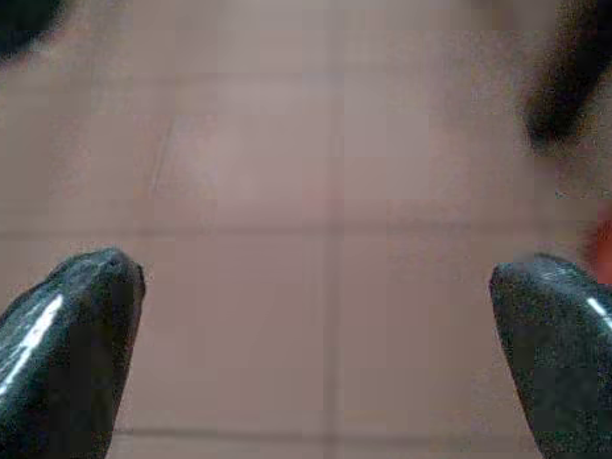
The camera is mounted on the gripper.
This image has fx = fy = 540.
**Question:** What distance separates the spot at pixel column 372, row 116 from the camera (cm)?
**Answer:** 87.4

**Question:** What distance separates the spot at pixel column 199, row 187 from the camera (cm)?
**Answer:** 84.7

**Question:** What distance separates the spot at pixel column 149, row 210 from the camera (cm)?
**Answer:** 83.8

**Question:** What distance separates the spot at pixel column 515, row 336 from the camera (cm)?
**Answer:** 9.3

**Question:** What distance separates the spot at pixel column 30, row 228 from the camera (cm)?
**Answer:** 84.0

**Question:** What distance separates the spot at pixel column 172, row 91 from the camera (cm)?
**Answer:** 92.0

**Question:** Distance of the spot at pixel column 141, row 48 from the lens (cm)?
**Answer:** 97.0

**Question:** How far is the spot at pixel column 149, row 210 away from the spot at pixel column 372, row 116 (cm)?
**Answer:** 38.8

